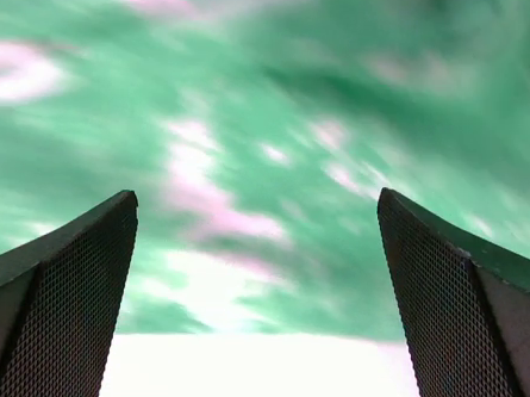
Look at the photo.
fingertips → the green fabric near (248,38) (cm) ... 10.8
